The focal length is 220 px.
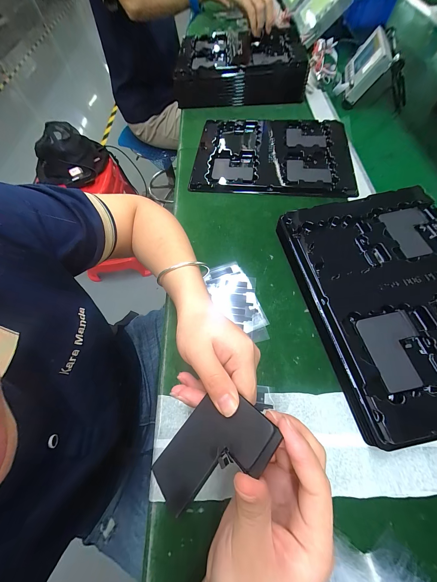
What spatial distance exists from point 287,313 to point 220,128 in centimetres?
45.3

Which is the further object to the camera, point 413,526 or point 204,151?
point 204,151

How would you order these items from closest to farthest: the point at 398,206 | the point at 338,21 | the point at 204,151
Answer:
1. the point at 398,206
2. the point at 204,151
3. the point at 338,21

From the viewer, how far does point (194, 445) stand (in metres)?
0.149

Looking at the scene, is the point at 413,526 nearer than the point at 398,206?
Yes

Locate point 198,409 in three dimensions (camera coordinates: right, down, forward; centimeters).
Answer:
(-1.5, 9.0, 16.6)

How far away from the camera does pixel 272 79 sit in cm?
52.1

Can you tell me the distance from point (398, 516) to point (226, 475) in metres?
0.158

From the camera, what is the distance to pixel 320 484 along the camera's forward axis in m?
0.122

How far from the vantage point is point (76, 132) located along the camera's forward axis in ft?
2.694

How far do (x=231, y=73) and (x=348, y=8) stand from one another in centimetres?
43.2

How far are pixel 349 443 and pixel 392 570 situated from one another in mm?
89

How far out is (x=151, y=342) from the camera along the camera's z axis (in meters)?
0.502

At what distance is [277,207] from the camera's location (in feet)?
1.232

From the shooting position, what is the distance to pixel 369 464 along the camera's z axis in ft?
0.711

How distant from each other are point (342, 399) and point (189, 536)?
0.200 metres

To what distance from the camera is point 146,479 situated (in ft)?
1.312

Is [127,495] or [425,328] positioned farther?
[127,495]

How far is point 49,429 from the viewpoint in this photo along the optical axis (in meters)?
0.213

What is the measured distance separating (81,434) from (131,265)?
3.176 feet

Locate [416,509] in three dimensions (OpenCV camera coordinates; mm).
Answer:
(180, 199, 199)

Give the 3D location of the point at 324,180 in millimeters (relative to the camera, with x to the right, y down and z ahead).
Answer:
(187, -195, 386)

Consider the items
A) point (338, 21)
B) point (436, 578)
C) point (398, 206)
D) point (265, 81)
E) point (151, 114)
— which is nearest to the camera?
point (436, 578)
